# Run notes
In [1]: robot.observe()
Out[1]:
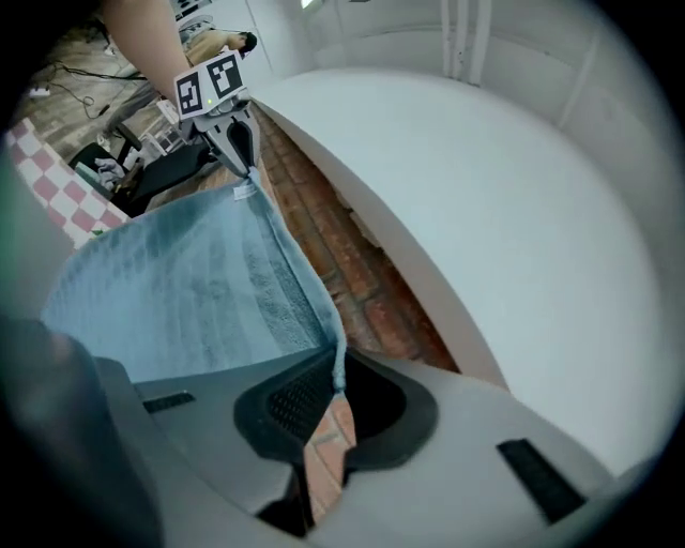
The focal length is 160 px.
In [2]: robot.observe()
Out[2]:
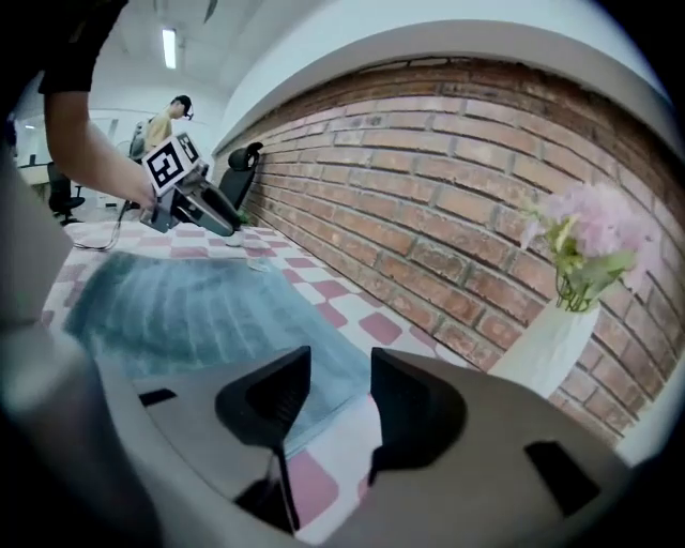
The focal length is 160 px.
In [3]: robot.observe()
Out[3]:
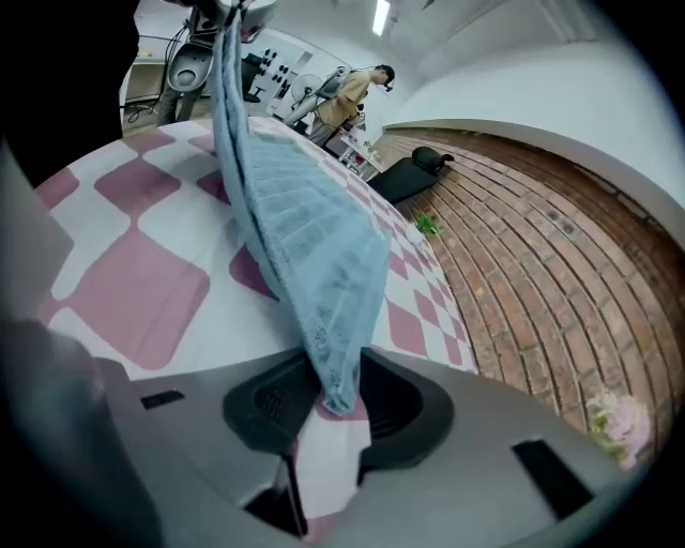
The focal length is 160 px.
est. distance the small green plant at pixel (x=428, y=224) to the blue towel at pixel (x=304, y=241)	42.9 centimetres.
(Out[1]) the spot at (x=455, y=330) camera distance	14.6 centimetres.
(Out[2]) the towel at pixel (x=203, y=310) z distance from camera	17.4 centimetres.
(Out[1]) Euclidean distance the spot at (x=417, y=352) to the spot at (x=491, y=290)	15.6 centimetres.
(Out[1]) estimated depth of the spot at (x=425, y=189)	17.3 centimetres.
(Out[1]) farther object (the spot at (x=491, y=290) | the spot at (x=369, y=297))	The spot at (x=369, y=297).
